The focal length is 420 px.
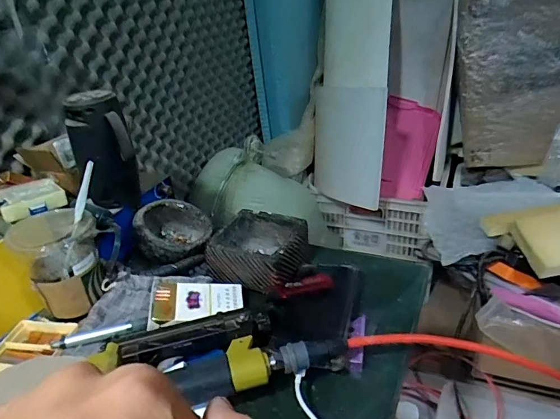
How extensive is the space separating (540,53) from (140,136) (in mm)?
1034

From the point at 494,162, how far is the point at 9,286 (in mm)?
1271

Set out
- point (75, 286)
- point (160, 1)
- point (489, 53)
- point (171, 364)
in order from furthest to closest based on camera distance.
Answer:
point (489, 53) → point (160, 1) → point (75, 286) → point (171, 364)

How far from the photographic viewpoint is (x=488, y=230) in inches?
42.67

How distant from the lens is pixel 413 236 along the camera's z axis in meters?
1.262

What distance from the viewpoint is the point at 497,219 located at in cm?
107.6

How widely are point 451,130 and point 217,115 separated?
0.750 m

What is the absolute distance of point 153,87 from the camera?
871 millimetres

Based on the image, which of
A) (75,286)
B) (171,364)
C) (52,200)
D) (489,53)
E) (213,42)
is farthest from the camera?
(489,53)

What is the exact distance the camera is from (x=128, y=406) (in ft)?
0.386

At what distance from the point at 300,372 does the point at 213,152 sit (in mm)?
815

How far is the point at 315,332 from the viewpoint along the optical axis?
534 mm

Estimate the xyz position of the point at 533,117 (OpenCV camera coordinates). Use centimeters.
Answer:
(71.4, -26.1, 120.2)

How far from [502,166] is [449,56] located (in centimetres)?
43.2

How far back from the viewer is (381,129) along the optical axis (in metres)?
1.159

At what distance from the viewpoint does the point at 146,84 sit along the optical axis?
2.797ft

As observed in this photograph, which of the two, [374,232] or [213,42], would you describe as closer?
[213,42]

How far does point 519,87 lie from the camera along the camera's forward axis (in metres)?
1.177

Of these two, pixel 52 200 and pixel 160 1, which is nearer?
pixel 52 200

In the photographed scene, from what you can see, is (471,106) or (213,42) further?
(471,106)

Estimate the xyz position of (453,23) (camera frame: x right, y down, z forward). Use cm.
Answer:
(50.8, -54.6, 124.9)

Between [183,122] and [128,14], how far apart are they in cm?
26.6

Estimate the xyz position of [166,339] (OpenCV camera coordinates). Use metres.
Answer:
(-0.117, 0.135, 0.439)
